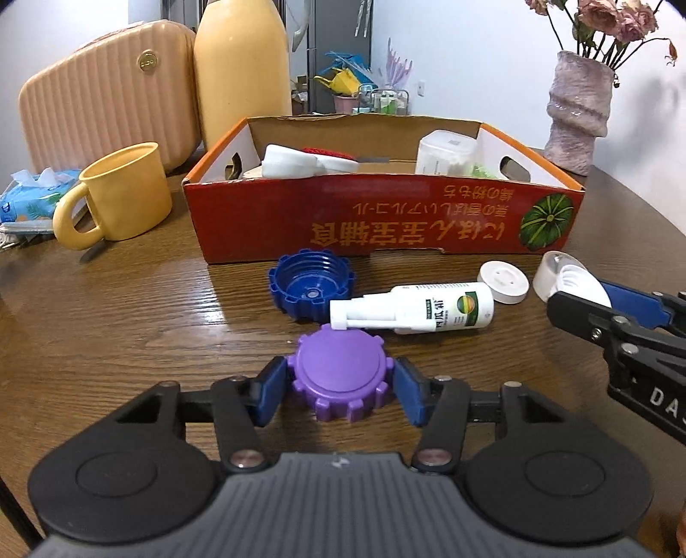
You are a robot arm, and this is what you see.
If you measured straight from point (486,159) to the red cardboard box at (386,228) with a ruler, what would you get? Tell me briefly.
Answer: Around 10.0 inches.
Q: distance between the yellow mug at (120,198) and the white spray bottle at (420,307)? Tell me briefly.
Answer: About 11.2 inches.
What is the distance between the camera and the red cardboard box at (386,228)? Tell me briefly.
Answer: 9.0 inches.
